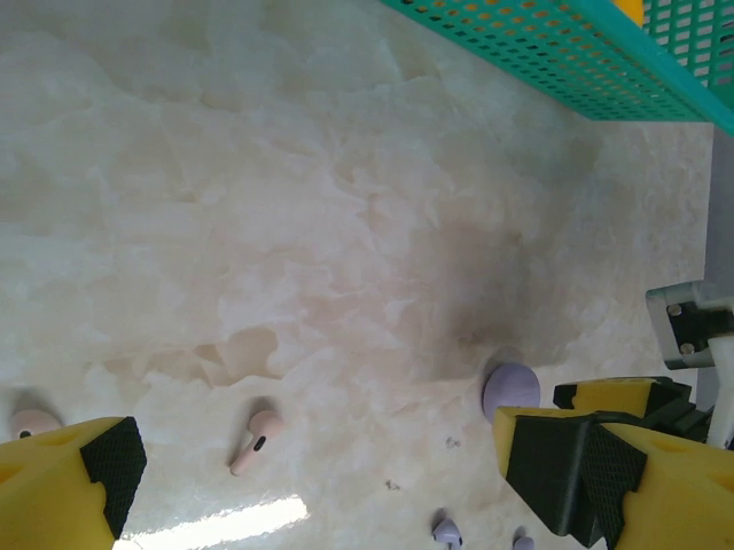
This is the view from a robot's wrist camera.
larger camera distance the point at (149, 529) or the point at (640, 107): The point at (640, 107)
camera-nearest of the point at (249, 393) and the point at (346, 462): The point at (249, 393)
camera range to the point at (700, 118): 12.5 in
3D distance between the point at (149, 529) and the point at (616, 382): 11.0 in
